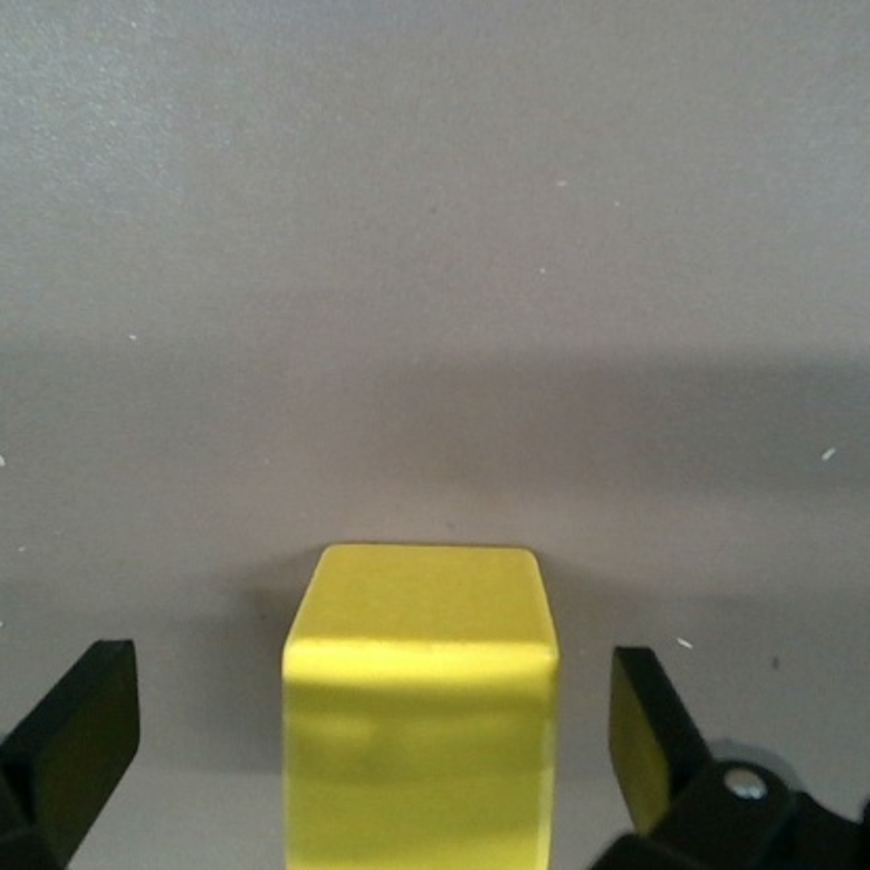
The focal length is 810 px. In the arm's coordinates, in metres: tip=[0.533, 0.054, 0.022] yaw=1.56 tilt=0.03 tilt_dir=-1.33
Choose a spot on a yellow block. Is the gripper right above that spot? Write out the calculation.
Yellow block: pixel (422, 651)
Spot straight below the gripper: (381, 666)
Offset right in the picture ≈ 0.010 m
Offset up in the picture ≈ 0.012 m
Picture right, in the arm's axes = (cos(yaw), sin(yaw)) = (cos(1.56), sin(1.56)) = (0.011, 1.000)
Picture up, in the arm's axes = (-sin(yaw), cos(yaw)) = (-1.000, 0.011)
Move = offset right × picture right + offset up × picture up = 0.010 × (0.011, 1.000) + 0.012 × (-1.000, 0.011) = (-0.012, 0.010) m
Target = tip + move = (0.533, 0.054) + (-0.012, 0.010) = (0.521, 0.064) m
Distance to move = √((-0.012)² + 0.010²) = 0.016 m
Lined up (within 0.02 m)? 0.016 < 0.02, so yes
